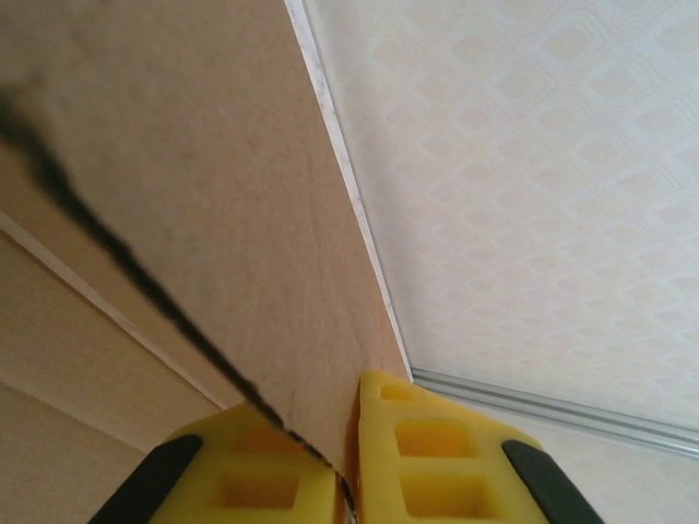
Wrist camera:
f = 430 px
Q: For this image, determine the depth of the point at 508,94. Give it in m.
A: 0.359
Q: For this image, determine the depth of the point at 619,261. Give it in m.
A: 0.451
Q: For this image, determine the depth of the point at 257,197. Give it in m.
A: 0.063
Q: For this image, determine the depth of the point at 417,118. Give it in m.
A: 0.411
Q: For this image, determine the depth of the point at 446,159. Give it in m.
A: 0.436
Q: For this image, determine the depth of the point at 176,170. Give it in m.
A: 0.047
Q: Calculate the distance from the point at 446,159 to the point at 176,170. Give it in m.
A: 0.418
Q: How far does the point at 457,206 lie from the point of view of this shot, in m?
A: 0.480
